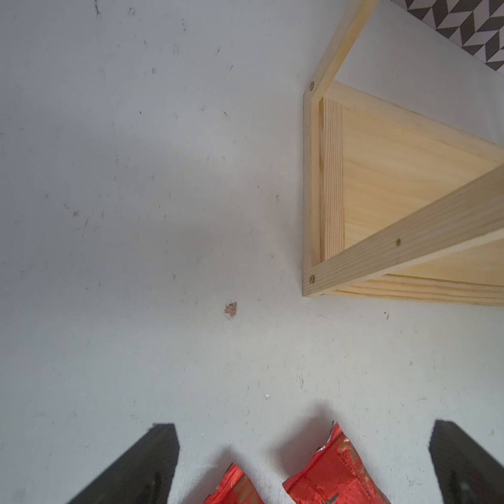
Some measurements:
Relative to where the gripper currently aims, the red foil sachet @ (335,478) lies 3.1 cm right and 12.5 cm down.
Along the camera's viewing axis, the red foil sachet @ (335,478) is 20.0 cm out.
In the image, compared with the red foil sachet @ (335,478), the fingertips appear higher.
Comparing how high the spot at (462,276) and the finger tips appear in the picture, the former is higher.
